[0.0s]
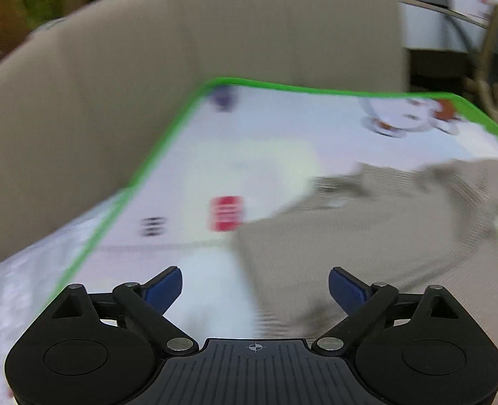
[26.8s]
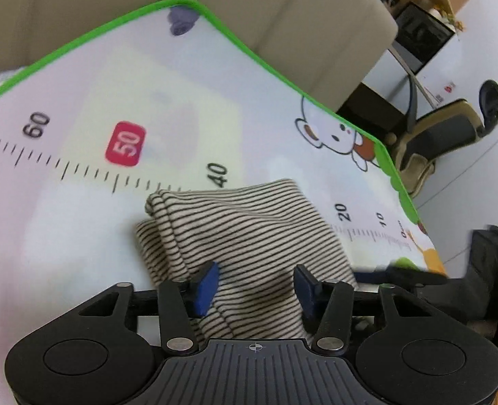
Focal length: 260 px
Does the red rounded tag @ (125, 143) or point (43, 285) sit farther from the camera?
red rounded tag @ (125, 143)
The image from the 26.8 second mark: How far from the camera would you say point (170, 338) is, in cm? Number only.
6.2
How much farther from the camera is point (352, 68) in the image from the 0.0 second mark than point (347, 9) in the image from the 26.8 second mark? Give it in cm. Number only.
9.3
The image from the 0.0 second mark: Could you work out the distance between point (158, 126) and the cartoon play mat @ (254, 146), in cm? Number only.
16.5
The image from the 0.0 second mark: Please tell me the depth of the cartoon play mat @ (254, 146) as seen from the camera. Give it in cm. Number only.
39.7
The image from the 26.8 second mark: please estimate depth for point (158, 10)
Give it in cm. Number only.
25.4
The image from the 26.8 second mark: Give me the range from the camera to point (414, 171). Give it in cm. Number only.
99.7
